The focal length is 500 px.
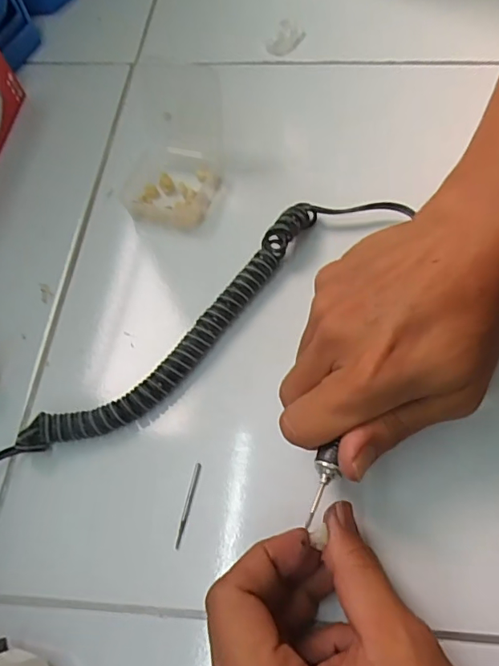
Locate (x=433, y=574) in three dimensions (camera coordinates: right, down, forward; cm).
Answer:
(9.3, 12.0, 23.6)

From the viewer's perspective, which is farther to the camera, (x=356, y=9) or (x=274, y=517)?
(x=356, y=9)

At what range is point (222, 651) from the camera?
183mm

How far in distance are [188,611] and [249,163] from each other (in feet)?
0.950

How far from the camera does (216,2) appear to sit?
633 mm

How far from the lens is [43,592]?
0.854ft

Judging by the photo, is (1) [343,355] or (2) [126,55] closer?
(1) [343,355]

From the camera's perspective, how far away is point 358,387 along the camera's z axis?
0.692ft

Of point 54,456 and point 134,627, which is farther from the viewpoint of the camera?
point 54,456

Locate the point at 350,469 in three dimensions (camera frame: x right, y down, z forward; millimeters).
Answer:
(46, 61, 216)

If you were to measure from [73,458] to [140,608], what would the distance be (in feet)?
0.287

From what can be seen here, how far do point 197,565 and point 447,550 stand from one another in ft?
0.414

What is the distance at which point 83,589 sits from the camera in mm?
258

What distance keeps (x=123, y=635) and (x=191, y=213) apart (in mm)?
254

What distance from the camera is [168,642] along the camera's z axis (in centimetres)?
24.2

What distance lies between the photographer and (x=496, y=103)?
0.281m

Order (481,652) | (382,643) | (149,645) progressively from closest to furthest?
(382,643)
(481,652)
(149,645)

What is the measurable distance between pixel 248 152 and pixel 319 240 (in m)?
0.092

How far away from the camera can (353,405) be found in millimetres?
214

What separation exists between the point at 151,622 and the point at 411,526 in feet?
0.451

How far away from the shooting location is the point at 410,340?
211mm

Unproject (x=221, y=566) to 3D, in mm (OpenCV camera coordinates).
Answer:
(-12, 118, 252)

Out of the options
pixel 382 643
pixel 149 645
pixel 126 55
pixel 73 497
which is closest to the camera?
pixel 382 643
